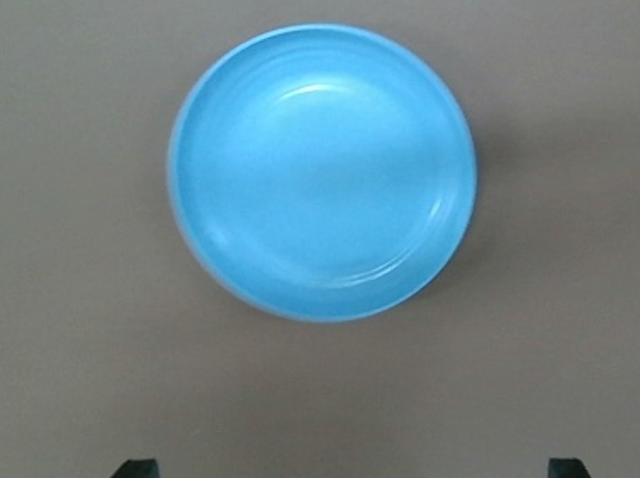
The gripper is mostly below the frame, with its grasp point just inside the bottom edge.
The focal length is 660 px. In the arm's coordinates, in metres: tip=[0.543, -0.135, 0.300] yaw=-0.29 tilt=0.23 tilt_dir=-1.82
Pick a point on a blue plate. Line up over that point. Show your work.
Blue plate: pixel (321, 172)
Where the gripper would land: (377, 181)
Gap right in the image ≈ -0.038 m
Gap up in the image ≈ 0.008 m
Image right, in the arm's axes = (cos(yaw), sin(yaw)) = (cos(-0.29), sin(-0.29)) = (0.958, -0.286)
Image up, in the arm's axes = (-sin(yaw), cos(yaw)) = (0.286, 0.958)
Move = gap right · image right + gap up · image up = -0.038 · (0.958, -0.286) + 0.008 · (0.286, 0.958) = (-0.034, 0.019) m
Target = tip + move = (0.543, -0.135) + (-0.034, 0.019) = (0.509, -0.116) m
Length of the move = √((-0.034)² + 0.019²) = 0.039 m
Lined up to begin with (within 0.02 m)? 0.039 ≥ 0.02, so no
